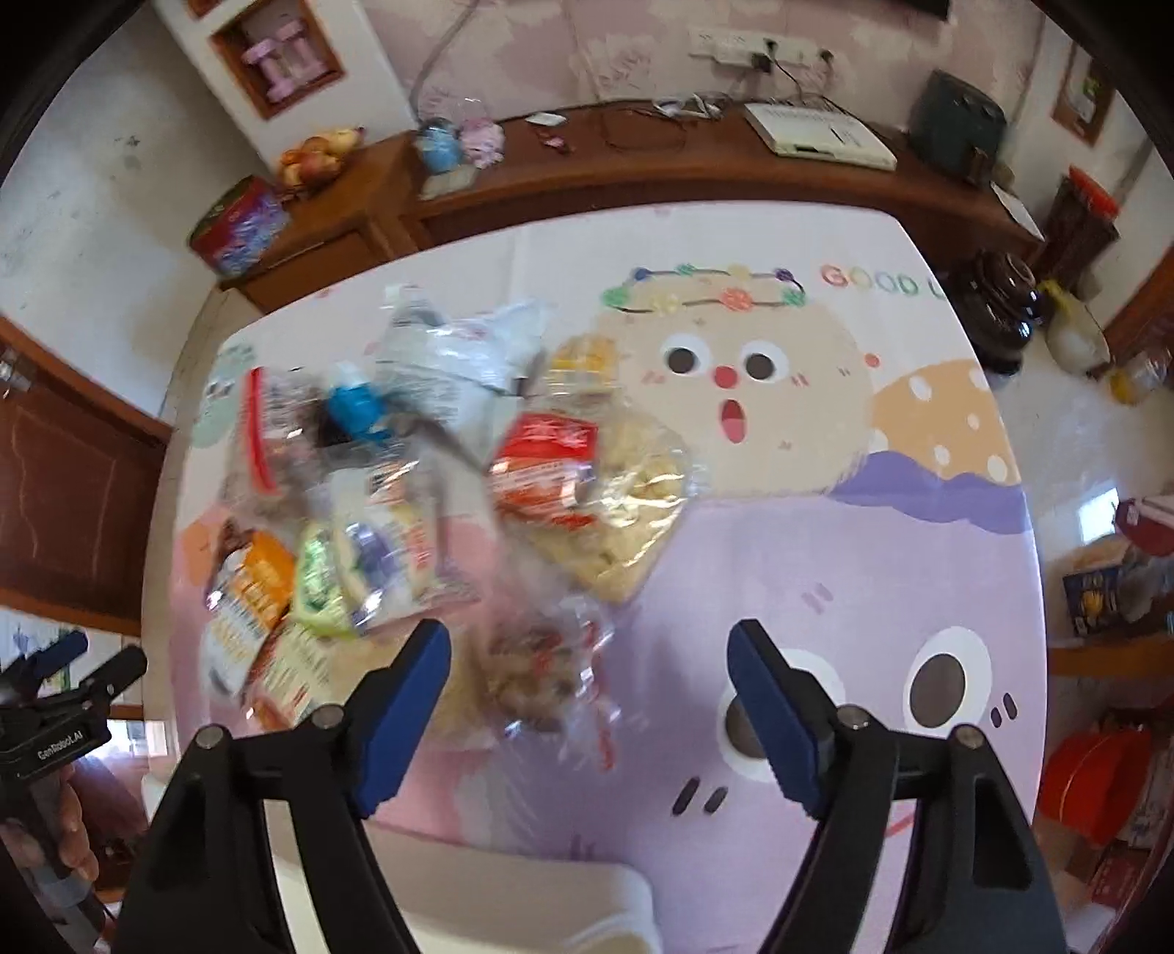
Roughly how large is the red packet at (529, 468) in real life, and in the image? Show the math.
Actual span ≈ 4.1 cm
Edge pixels: (492, 466), (595, 473)
Apparent span = √((595 - 492)² + (473 - 466)²) = 103 px
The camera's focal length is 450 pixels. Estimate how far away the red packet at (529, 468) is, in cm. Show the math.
Distance from the camera = focal length × actual span / apparent span = 450 × 4.1 / 103 = 17.9 cm
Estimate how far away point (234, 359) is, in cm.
32.4
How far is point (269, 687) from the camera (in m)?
0.21
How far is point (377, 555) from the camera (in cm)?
18.9
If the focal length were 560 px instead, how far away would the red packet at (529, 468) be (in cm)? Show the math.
Distance from the camera = focal length × actual span / apparent span = 560 × 4.1 / 103 = 22.3 cm
